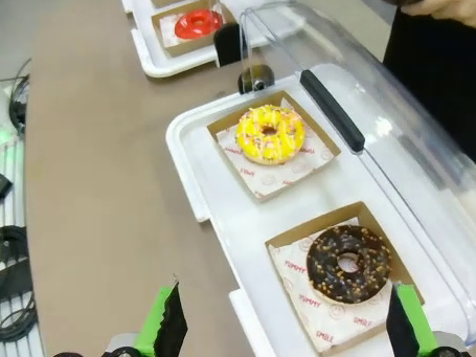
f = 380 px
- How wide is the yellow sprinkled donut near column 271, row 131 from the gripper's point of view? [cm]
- Close to 9.2 cm.
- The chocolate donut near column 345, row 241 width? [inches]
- It measures about 3.6 in.
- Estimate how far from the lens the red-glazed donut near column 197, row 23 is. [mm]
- Somewhere near 660 mm.
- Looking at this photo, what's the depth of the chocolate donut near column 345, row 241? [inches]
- I'd say 16.2 in.
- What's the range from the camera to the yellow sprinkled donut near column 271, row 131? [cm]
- I'd say 52.1 cm.
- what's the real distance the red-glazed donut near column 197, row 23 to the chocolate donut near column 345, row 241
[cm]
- ~50.0 cm
